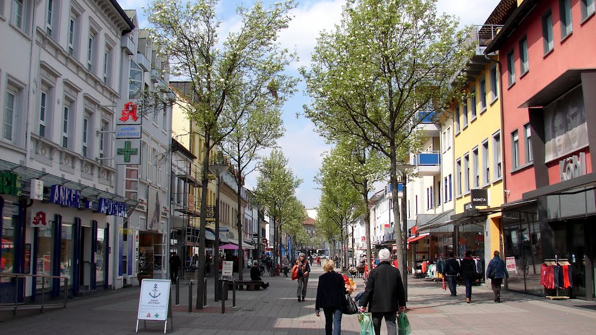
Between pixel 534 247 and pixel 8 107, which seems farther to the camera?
pixel 534 247

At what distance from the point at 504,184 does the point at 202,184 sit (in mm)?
12731

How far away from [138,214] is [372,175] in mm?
11709

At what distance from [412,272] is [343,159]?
20690 millimetres

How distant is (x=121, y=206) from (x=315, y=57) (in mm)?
10205

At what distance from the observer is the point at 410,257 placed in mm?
49938

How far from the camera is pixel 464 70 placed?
947 inches

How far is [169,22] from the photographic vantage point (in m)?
17.2

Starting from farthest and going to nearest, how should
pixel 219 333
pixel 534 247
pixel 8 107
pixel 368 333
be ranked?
1. pixel 534 247
2. pixel 8 107
3. pixel 219 333
4. pixel 368 333

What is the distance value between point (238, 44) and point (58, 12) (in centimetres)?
629

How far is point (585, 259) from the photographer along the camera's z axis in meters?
17.3

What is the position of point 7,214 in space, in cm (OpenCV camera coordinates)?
(-791, 129, 1588)

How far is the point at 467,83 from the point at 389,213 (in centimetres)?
3354

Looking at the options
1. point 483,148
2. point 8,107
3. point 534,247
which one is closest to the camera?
point 8,107

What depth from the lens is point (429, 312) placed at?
16484 mm

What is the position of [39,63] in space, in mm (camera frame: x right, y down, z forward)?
(-7759, -3116, 17500)

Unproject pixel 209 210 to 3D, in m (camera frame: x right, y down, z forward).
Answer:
(-6.41, 3.15, 42.41)

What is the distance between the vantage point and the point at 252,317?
15.5m

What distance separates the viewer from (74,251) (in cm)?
2080

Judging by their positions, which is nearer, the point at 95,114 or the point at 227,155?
the point at 95,114

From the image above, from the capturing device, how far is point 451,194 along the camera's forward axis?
113 ft

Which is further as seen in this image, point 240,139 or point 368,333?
point 240,139

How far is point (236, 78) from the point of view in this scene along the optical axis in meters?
17.7
